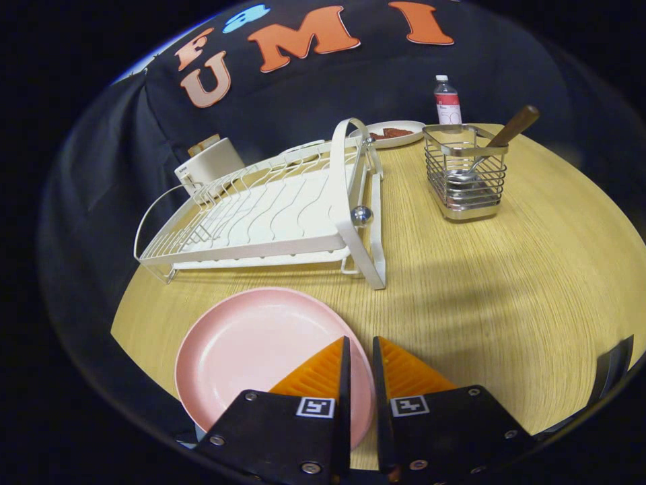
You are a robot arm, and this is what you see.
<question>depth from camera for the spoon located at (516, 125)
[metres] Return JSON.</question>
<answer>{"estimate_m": 0.09}</answer>
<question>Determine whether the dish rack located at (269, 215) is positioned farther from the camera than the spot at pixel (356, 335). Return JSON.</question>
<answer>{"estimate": true}</answer>
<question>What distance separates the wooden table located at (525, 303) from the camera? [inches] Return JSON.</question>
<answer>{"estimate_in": 4}</answer>
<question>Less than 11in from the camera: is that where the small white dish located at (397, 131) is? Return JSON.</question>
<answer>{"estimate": false}</answer>
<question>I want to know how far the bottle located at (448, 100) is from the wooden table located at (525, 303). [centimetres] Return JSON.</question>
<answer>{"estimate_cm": 50}</answer>
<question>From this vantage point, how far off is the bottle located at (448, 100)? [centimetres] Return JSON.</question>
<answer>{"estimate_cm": 34}</answer>
